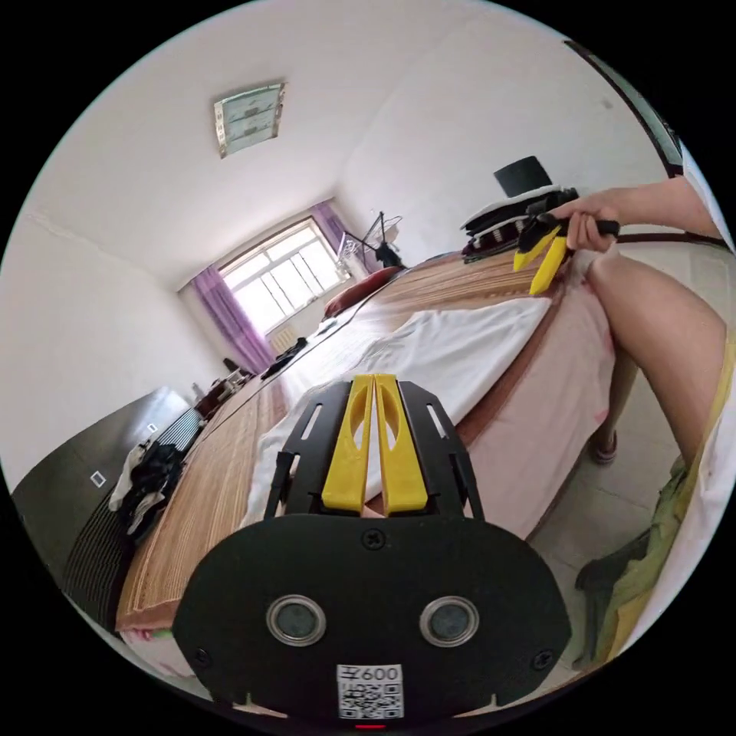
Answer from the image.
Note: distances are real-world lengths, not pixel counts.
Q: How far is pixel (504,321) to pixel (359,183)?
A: About 4.45 m, straight-line.
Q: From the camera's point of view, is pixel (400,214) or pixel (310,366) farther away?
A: Pixel (400,214) is further away.
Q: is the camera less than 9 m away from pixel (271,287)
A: yes
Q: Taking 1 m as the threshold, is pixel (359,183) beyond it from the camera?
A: yes
